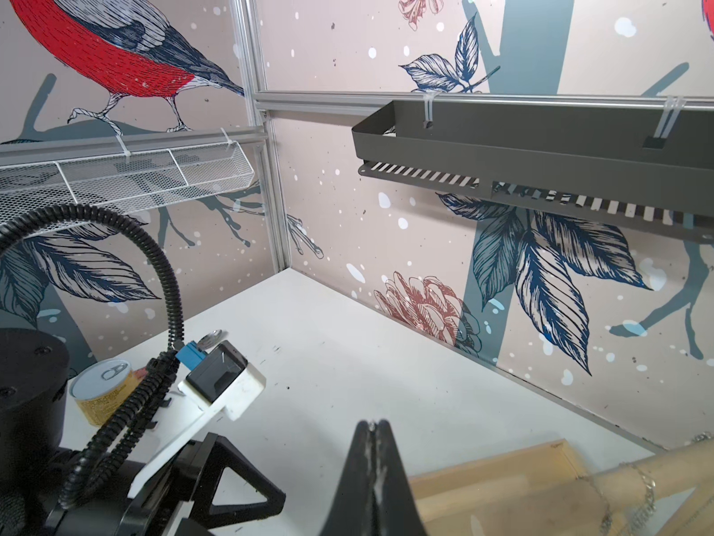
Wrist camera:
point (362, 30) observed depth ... 530 millimeters.
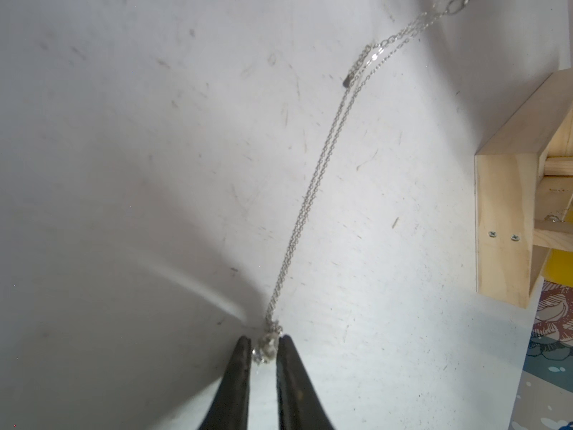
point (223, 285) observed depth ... 88 millimeters.
